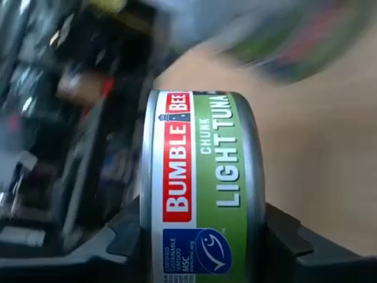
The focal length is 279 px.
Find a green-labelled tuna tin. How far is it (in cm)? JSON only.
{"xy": [205, 171], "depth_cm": 7.7}
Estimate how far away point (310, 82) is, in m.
0.156
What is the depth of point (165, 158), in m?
0.079
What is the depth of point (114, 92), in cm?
214.5
